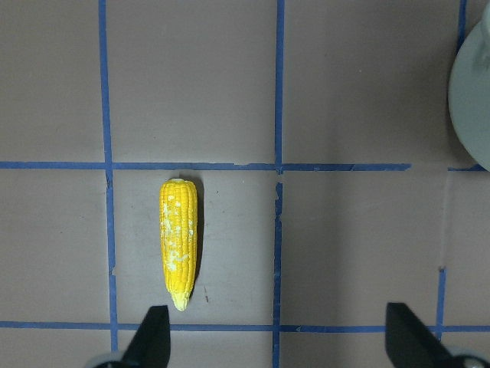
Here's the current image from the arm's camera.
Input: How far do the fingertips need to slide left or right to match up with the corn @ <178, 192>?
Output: The lateral offset of the corn @ <178, 192> from the gripper fingertips is 10.3 centimeters to the left.
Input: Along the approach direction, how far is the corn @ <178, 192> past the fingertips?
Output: Looking down the gripper's axis, the fingertips are behind the corn @ <178, 192> by 30.4 centimeters.
